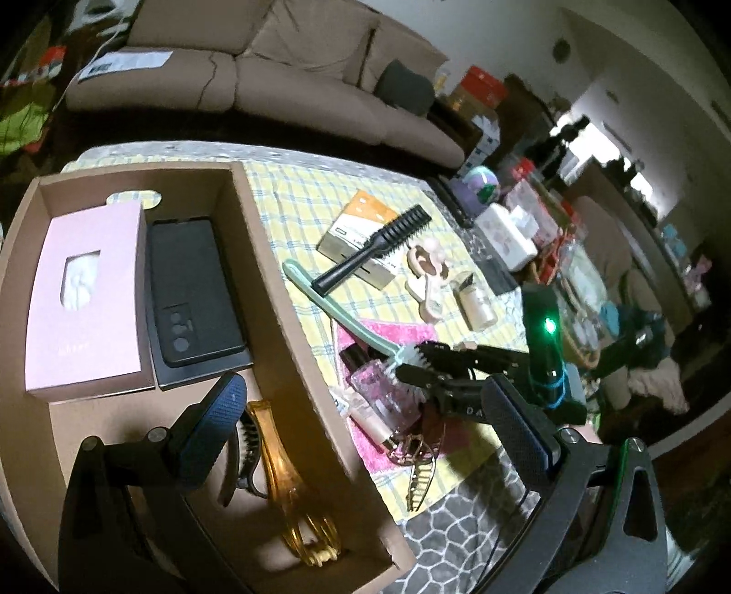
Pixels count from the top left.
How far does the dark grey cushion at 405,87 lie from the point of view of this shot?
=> approximately 1217 millimetres
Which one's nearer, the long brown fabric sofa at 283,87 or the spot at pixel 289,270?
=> the spot at pixel 289,270
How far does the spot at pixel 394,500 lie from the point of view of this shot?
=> approximately 213 millimetres
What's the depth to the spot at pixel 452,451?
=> approximately 276 millimetres
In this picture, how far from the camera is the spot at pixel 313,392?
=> approximately 155 millimetres
